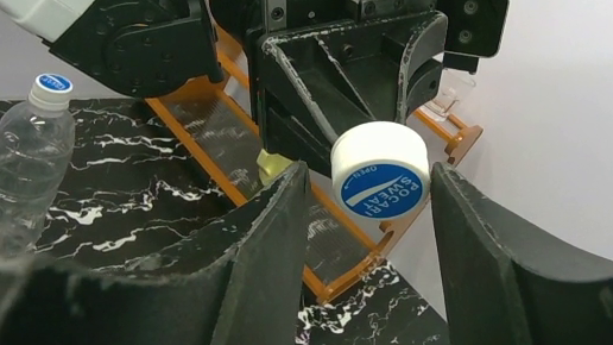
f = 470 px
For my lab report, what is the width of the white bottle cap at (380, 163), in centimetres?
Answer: Around 2.8 cm across.
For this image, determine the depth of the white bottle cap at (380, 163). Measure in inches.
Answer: That's 5.1 in.
